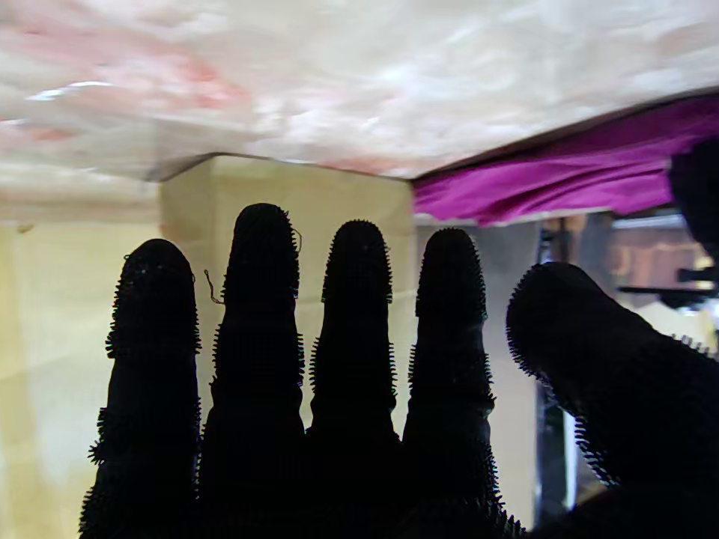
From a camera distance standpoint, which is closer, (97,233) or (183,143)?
(183,143)

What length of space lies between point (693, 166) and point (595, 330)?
300mm

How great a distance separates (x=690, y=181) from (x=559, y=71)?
0.174 m

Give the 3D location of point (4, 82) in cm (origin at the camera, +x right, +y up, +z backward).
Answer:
(-14.1, 7.5, -15.6)

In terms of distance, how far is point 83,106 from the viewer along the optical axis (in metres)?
0.184

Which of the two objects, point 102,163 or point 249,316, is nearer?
point 249,316

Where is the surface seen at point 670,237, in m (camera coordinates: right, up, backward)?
(1.510, 0.154, -2.054)

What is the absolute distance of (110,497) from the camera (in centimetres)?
7.6

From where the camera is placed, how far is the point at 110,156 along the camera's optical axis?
259mm

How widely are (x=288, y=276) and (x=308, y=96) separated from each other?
0.131 m

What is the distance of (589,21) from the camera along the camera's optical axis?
0.518ft

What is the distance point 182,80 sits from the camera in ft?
0.559

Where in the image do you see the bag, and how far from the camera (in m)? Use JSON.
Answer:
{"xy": [301, 188], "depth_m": 0.318}

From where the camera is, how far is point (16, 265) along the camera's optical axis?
0.516 m

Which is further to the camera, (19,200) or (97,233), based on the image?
(97,233)

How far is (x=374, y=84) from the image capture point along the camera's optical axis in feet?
0.636

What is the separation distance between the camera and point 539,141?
31.2cm

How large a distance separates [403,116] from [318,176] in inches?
4.34
